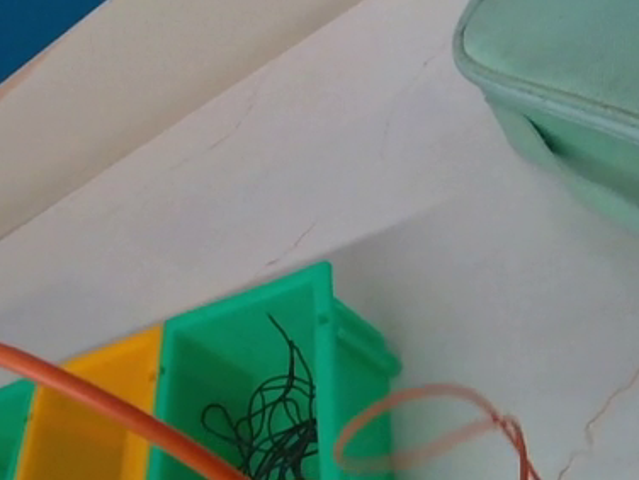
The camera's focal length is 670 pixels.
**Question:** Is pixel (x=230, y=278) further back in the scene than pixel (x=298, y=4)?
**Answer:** Nope.

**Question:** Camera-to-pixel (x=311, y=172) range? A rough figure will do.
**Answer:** About 520 mm.

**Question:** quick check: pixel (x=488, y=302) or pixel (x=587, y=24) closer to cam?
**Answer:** Pixel (x=587, y=24).

